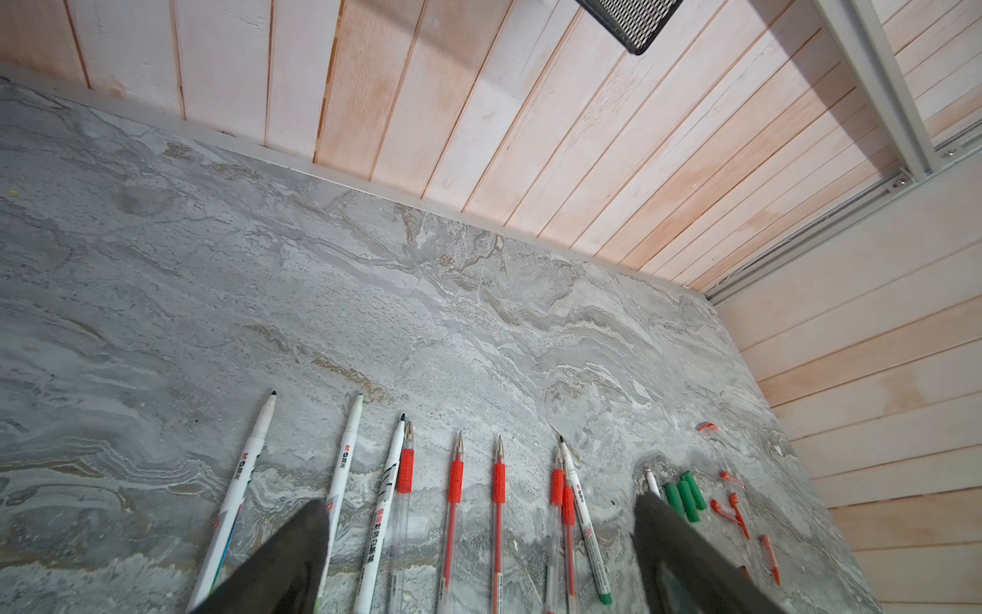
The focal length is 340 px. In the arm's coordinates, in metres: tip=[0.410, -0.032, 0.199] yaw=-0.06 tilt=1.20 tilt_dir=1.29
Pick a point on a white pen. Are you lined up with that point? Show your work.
White pen: pixel (349, 436)
Spot straight below the gripper: (343, 565)
Error right in the picture: about -0.016 m
Error up in the picture: about 0.073 m
Picture right, in the arm's axes = (cos(yaw), sin(yaw)) = (cos(-0.06), sin(-0.06)) = (0.998, -0.060)
Picture up, in the arm's axes = (-sin(yaw), cos(yaw)) = (0.060, 0.998)
Move = error right * picture right + error up * picture up = -0.016 * (0.998, -0.060) + 0.073 * (0.060, 0.998) = (-0.012, 0.074) m
New position = tip + move = (0.410, -0.032) + (-0.012, 0.074) = (0.398, 0.042) m
Length of the move = sqrt((-0.012)^2 + 0.074^2) = 0.075 m
Lined up (within 0.02 m)? 0.075 >= 0.02, so no
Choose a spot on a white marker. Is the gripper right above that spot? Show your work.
White marker: pixel (230, 508)
Spot straight below the gripper: (343, 565)
Error right in the picture: about -0.073 m
Error up in the picture: about 0.023 m
Picture right, in the arm's axes = (cos(yaw), sin(yaw)) = (cos(-0.06), sin(-0.06)) = (0.998, -0.060)
Picture up, in the arm's axes = (-sin(yaw), cos(yaw)) = (0.060, 0.998)
Move = error right * picture right + error up * picture up = -0.073 * (0.998, -0.060) + 0.023 * (0.060, 0.998) = (-0.071, 0.027) m
New position = tip + move = (0.410, -0.032) + (-0.071, 0.027) = (0.339, -0.005) m
Length of the move = sqrt((-0.071)^2 + 0.027^2) = 0.076 m
Lined up (within 0.02 m)? 0.076 >= 0.02, so no
